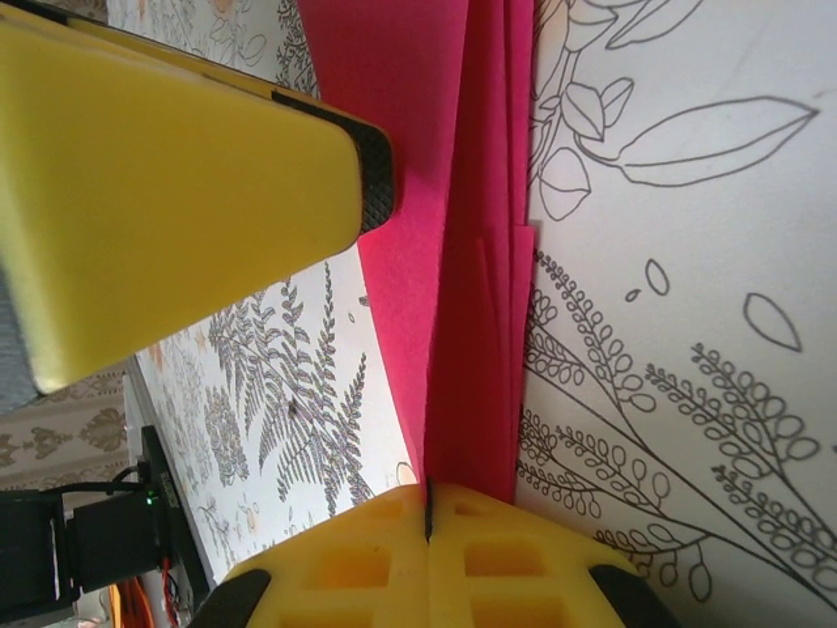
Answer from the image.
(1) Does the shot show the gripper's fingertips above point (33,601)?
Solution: Yes.
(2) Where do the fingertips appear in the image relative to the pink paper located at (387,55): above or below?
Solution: The fingertips appear below the pink paper located at (387,55) in the image.
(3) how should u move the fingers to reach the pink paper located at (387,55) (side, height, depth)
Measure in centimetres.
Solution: The gripper-frame move from the fingertips to the pink paper located at (387,55) is 0.7 centimeters to the left, 7.5 centimeters up and 3.1 centimeters forward.
